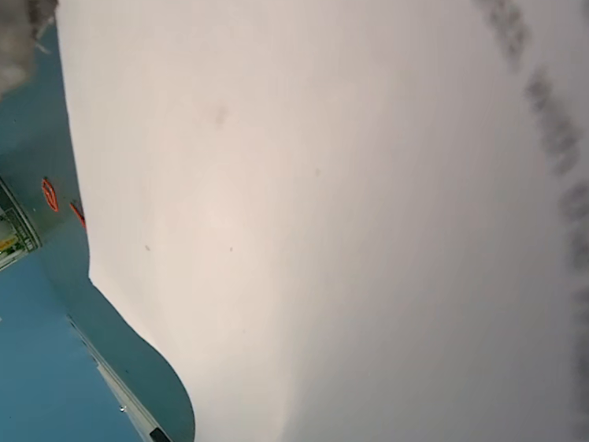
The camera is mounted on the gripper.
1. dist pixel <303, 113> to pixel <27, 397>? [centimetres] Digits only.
71.1
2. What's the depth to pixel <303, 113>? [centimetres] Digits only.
6.2
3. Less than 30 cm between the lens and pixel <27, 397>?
no
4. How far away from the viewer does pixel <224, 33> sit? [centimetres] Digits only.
6.7
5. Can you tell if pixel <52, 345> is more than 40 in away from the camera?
no
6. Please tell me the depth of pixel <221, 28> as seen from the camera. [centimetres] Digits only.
6.7
